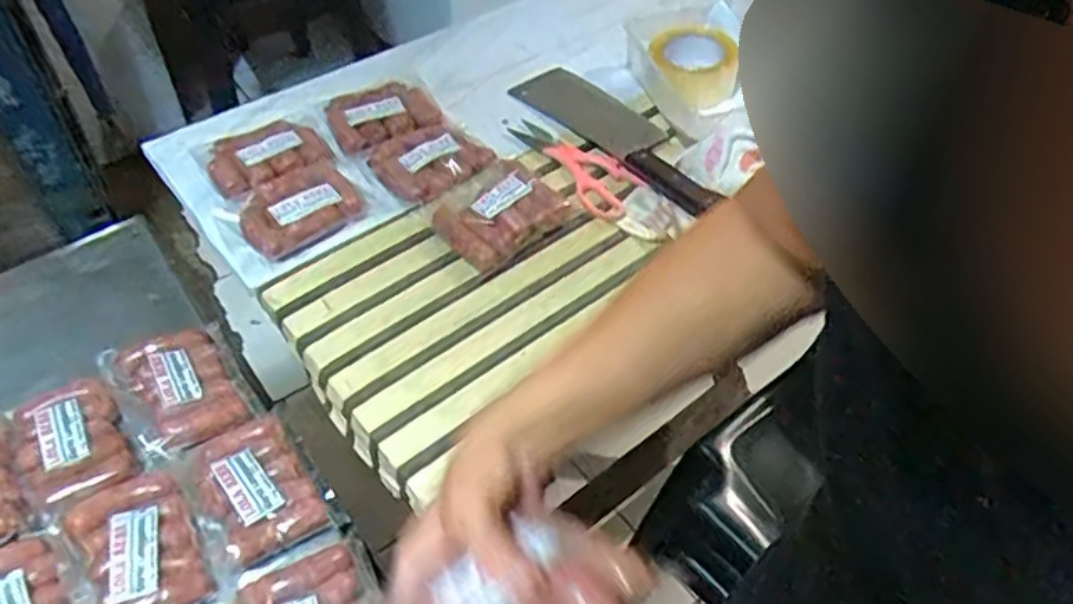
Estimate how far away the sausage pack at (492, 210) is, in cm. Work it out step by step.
Edges: (450, 247), (543, 182)
Physical span ≈ 12.2 cm
Span in pixels = √((543 − 450)² + (247 − 182)²) = 113 px
Focal length ≈ 790 px
Distance = focal length × physical span ÷ span in pixels = 790 × 12.2 ÷ 113 = 85.3 cm
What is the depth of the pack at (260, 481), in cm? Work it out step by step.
Edges: (225, 432), (291, 546)
Physical span ≈ 11.7 cm
Span in pixels = √((291 − 225)² + (546 − 432)²) = 132 px
Distance = focal length × physical span ÷ span in pixels = 790 × 11.7 ÷ 132 = 70.0 cm
